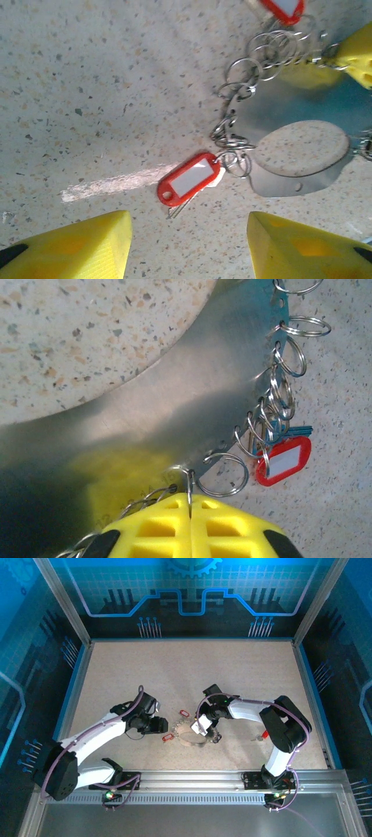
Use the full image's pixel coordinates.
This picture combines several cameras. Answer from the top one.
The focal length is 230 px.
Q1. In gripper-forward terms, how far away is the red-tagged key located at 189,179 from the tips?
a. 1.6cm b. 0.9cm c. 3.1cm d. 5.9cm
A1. d

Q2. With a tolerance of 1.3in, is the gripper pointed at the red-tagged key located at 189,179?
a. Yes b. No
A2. a

